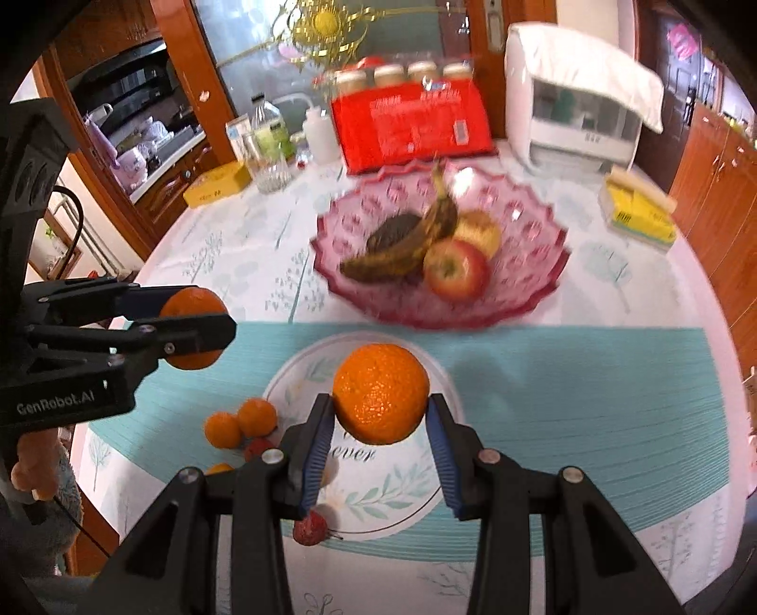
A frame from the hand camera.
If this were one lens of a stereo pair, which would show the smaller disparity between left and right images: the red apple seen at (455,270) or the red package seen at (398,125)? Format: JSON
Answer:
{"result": "the red package"}
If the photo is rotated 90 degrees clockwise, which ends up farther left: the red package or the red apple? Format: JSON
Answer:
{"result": "the red apple"}
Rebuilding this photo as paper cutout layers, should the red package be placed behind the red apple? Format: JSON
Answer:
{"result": "yes"}
